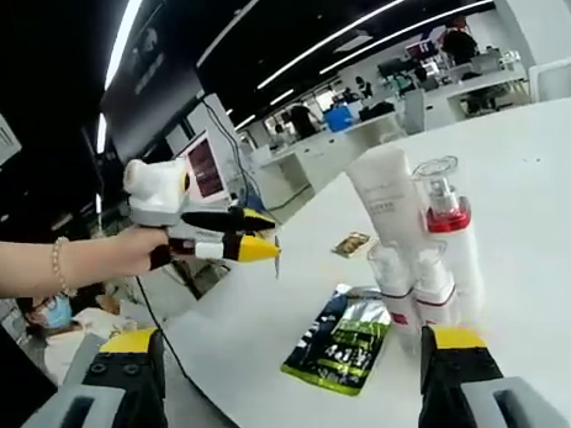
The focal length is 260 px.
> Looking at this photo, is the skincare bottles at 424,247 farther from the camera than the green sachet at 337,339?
No.
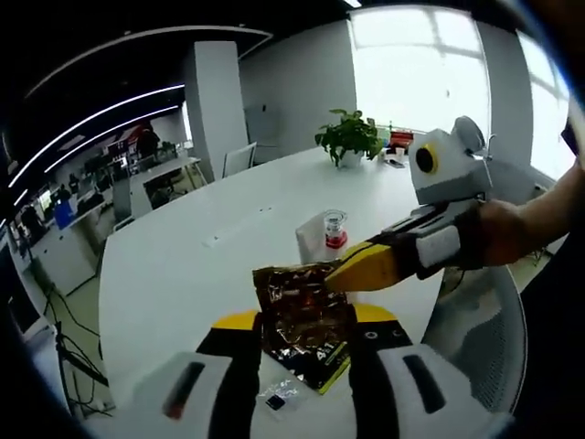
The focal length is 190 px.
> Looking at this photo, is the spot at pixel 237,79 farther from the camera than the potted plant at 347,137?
Yes.
